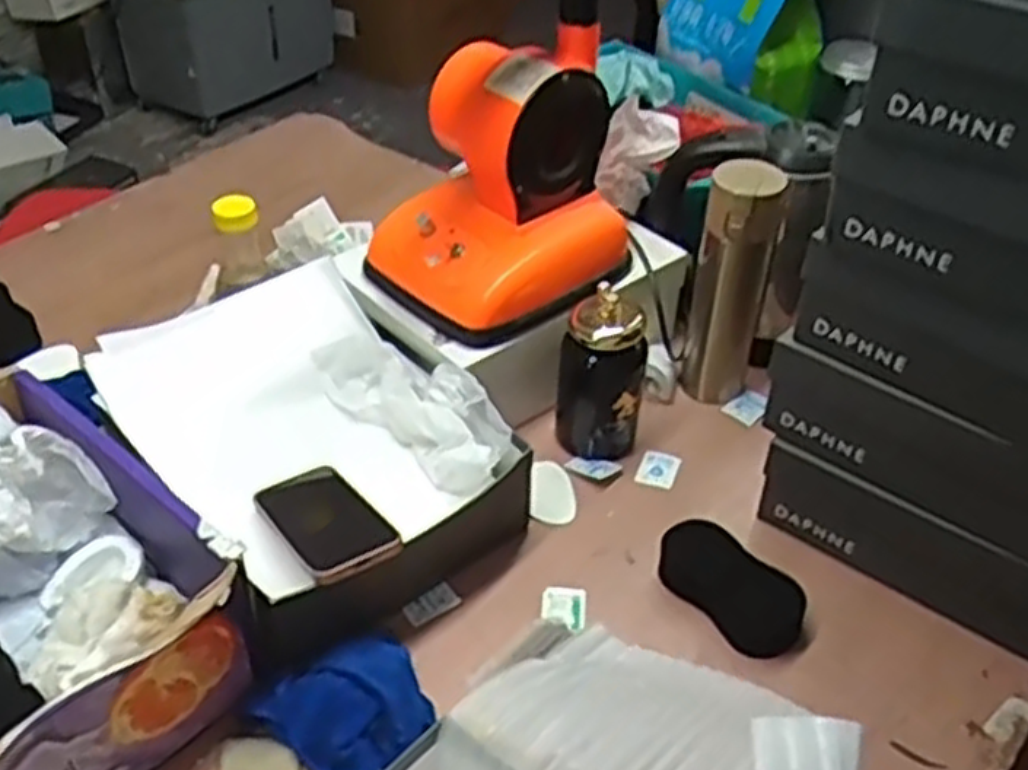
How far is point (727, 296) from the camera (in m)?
0.965
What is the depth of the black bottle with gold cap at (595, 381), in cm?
95.0
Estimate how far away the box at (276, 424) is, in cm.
90.5
